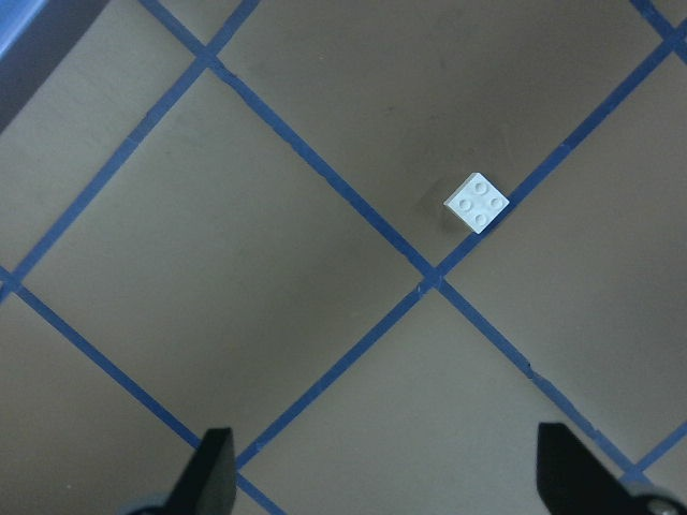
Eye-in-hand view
Q1. how far away is the surface at (462, 269) from the camera in this shot
1: 0.19 m
2: 0.80 m
3: 0.38 m
A1. 3

Q2. how far away is the surface at (507, 207) from the camera in this shot
1: 0.75 m
2: 0.19 m
3: 0.37 m
A2. 3

Q3. what's the real distance the surface at (320, 390) to the surface at (515, 201)
1: 0.21 m
2: 0.32 m
A3. 1

Q4. How far away does the surface at (515, 201) sit from the point where this was shot?
1: 0.20 m
2: 0.11 m
3: 0.37 m
A4. 3

Q5. Find the depth of the surface at (282, 182).
1: 0.38 m
2: 0.69 m
A5. 1

Q6. Tell me the distance between the surface at (94, 25) and the surface at (479, 288).
1: 1.18 m
2: 0.35 m
3: 2.19 m
4: 0.64 m
A6. 2

